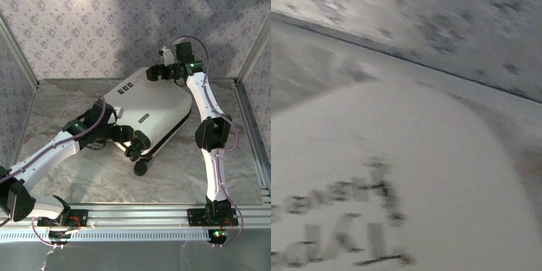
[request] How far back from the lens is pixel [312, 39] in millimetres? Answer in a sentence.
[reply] Its depth is about 454 mm.
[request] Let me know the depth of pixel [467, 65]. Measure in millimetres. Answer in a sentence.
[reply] The depth is 386 mm.
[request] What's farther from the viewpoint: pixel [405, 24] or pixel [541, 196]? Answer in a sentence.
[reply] The more distant is pixel [405, 24].
